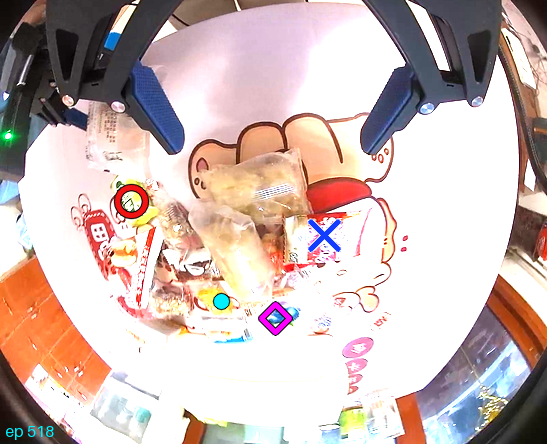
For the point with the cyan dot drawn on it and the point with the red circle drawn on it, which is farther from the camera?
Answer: The point with the cyan dot drawn on it
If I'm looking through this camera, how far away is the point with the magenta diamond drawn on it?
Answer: 18.6 centimetres
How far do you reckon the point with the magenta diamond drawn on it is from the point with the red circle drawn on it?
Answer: 19.7 centimetres
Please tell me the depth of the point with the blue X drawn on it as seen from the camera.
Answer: 17.9 centimetres
